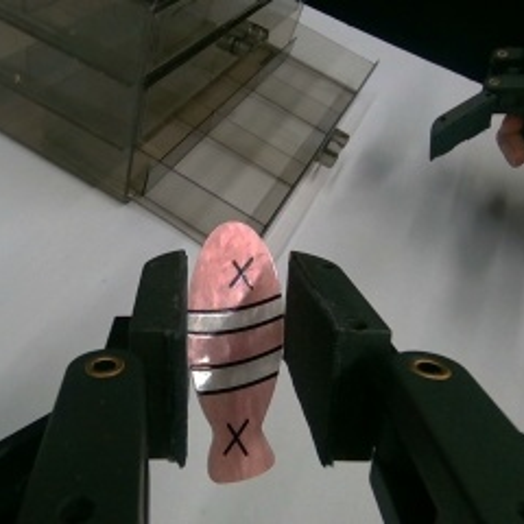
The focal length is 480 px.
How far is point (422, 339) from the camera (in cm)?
24.3
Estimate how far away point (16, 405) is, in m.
0.178
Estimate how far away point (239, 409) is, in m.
0.099
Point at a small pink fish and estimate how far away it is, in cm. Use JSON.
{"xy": [236, 300], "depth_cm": 9.9}
